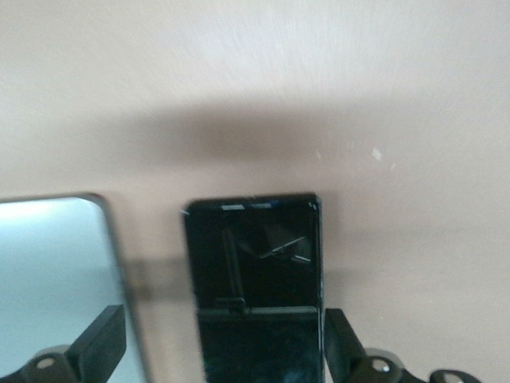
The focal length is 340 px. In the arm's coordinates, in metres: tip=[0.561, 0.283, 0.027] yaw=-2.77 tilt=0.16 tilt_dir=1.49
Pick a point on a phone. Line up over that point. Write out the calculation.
Phone: pixel (253, 245)
Going straight down, the gripper lands at: (232, 298)
Offset right in the picture ≈ 0.011 m
Offset up in the picture ≈ 0.031 m
Picture right, in the arm's axes = (cos(yaw), sin(yaw)) = (cos(-2.77), sin(-2.77)) = (-0.932, -0.363)
Picture up, in the arm's axes = (-sin(yaw), cos(yaw)) = (0.363, -0.932)
Move = offset right · picture right + offset up · picture up = 0.011 · (-0.932, -0.363) + 0.031 · (0.363, -0.932) = (0.001, -0.033) m
New position = tip + move = (0.561, 0.283) + (0.001, -0.033) = (0.562, 0.250) m
Distance to move = √(0.001² + (-0.033)²) = 0.033 m
Already lined up (within 0.02 m)? 0.033 ≥ 0.02, so no
